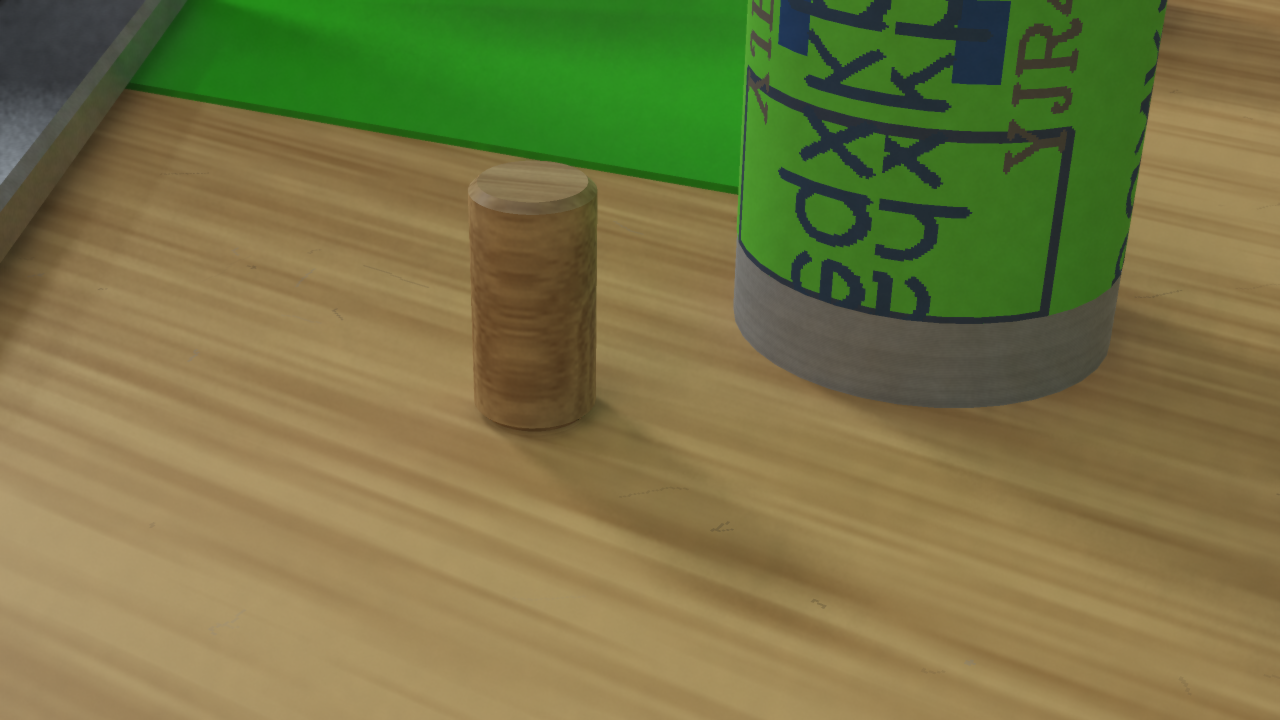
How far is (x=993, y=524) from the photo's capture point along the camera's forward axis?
242 mm

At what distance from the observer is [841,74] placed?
25.3 cm

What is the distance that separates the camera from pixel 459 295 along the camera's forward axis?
0.305m

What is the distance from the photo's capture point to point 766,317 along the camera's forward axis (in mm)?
283

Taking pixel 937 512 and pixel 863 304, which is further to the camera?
pixel 863 304

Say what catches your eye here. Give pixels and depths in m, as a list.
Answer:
- cylinder (533,294): 0.250 m

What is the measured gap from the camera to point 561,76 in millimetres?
407

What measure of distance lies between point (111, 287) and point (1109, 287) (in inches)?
6.78

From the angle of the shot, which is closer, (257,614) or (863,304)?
(257,614)

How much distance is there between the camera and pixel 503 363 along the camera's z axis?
0.843 feet

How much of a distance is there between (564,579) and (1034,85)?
0.322 ft

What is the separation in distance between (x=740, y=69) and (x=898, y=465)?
0.593 ft

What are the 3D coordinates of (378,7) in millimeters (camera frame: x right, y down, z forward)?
(-69, -94, 455)

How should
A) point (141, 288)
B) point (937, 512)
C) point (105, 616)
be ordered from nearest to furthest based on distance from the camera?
point (105, 616), point (937, 512), point (141, 288)

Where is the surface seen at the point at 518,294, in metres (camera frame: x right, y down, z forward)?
(-0.018, -0.010, 0.251)

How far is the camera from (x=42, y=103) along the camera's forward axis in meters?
0.349

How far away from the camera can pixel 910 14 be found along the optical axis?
0.244 metres

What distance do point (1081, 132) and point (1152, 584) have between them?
6.8 cm
